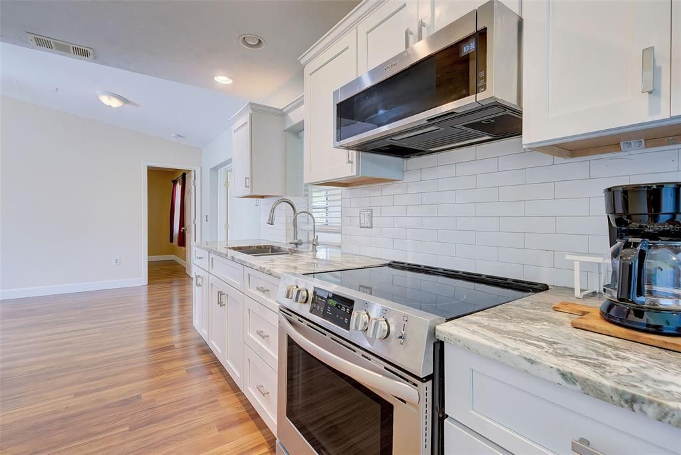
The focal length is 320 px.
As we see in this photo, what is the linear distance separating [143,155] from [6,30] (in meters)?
3.32

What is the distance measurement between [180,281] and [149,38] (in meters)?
4.40

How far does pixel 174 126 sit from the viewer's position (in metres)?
4.82

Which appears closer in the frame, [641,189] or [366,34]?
[641,189]

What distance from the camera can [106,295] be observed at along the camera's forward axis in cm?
467

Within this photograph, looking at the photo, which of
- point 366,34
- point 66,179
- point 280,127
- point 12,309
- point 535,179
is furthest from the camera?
point 66,179

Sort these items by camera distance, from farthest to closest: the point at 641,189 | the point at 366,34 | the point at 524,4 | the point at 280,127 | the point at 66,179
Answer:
the point at 66,179 → the point at 280,127 → the point at 366,34 → the point at 524,4 → the point at 641,189

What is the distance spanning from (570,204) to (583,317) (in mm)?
508

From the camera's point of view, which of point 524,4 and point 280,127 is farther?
point 280,127

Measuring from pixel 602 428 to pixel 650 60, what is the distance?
77cm

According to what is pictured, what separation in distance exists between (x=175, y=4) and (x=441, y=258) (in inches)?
79.8

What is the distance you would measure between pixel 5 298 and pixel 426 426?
6075mm

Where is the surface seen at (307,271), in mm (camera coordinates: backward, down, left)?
(-1489, 204, 154)

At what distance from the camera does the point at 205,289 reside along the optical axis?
2.70m

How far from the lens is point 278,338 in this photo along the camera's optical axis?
143 cm

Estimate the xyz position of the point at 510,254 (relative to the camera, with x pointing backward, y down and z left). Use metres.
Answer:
(-1.28, 0.11, -0.69)

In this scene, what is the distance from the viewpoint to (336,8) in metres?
1.84

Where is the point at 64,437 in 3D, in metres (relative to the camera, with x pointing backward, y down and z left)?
(-1.70, 1.12, 1.48)

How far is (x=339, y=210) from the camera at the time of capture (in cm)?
250

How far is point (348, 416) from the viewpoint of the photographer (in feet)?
3.41

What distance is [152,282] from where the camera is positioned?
558 centimetres

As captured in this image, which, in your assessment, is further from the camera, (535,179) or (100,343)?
(100,343)

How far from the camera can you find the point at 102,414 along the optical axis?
6.21 feet
